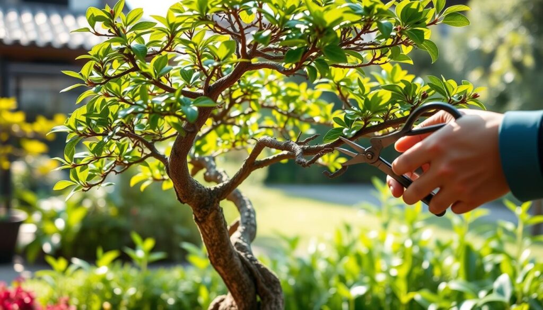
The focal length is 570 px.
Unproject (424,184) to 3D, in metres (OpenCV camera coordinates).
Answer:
(0.23, 0.04, 0.84)

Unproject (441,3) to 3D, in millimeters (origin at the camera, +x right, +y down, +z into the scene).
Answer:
(317, -281, 1059)

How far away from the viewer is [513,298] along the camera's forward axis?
2205mm

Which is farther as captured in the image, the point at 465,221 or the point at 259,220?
the point at 259,220

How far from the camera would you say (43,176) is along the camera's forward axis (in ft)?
24.7

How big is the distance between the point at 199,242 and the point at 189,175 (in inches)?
162

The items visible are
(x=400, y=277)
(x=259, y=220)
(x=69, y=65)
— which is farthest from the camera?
(x=259, y=220)

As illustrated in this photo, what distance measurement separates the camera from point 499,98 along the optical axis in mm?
7051

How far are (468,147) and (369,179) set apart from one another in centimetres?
1203

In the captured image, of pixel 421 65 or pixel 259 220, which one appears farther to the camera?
pixel 421 65

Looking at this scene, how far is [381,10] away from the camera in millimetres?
900

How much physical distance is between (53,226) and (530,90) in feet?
17.3

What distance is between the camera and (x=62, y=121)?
466 cm

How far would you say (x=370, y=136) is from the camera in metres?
1.17

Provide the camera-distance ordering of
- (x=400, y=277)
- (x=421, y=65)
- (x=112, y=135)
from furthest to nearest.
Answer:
(x=421, y=65)
(x=400, y=277)
(x=112, y=135)

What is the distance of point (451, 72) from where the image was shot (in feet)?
35.6

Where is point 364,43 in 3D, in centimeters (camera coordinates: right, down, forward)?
(18, -21, 108)

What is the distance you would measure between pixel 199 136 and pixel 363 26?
0.71 m

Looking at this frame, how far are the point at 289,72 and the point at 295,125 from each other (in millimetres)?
730

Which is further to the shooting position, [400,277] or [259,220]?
[259,220]

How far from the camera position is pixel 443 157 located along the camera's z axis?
32.3 inches

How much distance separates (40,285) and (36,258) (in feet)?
7.55

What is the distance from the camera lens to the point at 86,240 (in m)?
5.02
